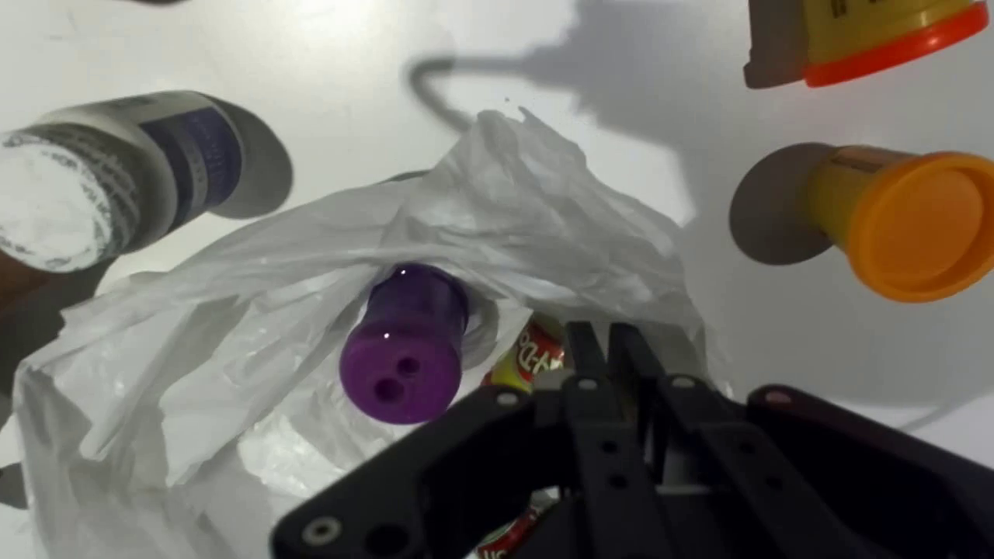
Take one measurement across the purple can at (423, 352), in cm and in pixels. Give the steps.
Real span ≈ 4.1 cm
Edge pixels: (361, 321), (461, 372)
Apparent span = sqrt((461 - 361)^2 + (372 - 321)^2) = 112 px
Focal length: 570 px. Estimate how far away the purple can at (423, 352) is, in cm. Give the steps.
Distance from the camera = focal length * real span / apparent span = 570 * 4.1 / 112 = 20.9 cm
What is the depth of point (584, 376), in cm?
13.1
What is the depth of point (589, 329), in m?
0.160
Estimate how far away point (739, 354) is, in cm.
27.2
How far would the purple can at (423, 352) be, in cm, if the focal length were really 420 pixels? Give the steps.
Distance from the camera = focal length * real span / apparent span = 420 * 4.1 / 112 = 15.4 cm
